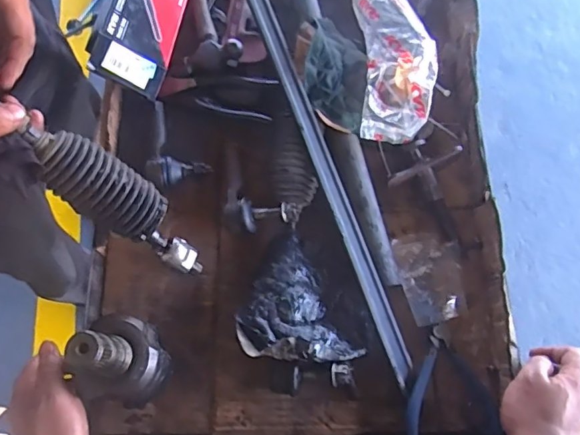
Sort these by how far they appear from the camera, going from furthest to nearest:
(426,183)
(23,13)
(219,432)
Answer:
(426,183) → (219,432) → (23,13)

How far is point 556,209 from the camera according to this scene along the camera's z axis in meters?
1.513

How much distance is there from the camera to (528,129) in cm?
160.1

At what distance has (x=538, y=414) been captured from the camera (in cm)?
47.6

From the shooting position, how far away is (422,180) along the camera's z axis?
24.08 inches

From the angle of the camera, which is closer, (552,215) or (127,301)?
(127,301)

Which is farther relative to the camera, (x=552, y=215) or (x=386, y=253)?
(x=552, y=215)

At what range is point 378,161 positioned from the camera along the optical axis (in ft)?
2.100

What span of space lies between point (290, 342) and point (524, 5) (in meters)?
1.729

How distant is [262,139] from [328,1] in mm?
274

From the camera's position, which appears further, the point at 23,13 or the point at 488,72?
the point at 488,72

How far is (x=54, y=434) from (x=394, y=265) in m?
0.379

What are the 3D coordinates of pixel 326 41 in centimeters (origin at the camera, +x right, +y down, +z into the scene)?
(4.5, -21.6, 62.3)

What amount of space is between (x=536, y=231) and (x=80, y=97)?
127.2 cm

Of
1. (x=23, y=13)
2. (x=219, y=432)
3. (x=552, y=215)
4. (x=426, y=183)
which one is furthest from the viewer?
(x=552, y=215)

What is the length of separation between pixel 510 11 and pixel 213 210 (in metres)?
1.572

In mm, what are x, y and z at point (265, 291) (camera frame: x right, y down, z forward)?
(-26, 81, 551)

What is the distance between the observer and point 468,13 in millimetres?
679

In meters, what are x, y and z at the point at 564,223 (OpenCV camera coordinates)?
(0.795, 0.016, 1.488)

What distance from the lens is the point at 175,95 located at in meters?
0.645

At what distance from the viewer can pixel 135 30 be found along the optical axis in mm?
606

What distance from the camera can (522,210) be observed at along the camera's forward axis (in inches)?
58.27

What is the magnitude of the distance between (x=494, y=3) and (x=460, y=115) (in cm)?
130.4
